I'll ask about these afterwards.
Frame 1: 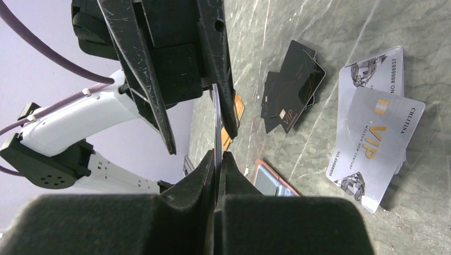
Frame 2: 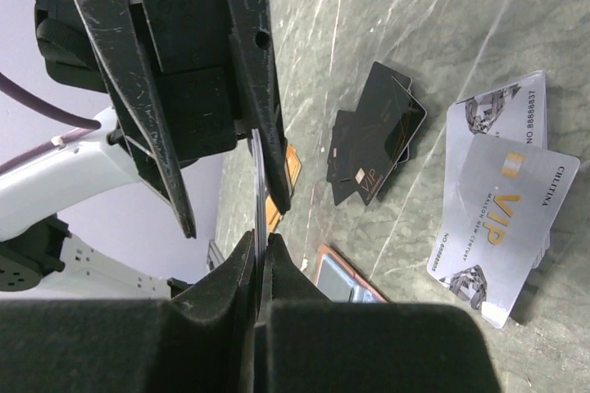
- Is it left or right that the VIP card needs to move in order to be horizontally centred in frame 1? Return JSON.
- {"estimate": "left"}
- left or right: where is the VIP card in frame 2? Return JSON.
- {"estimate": "right"}
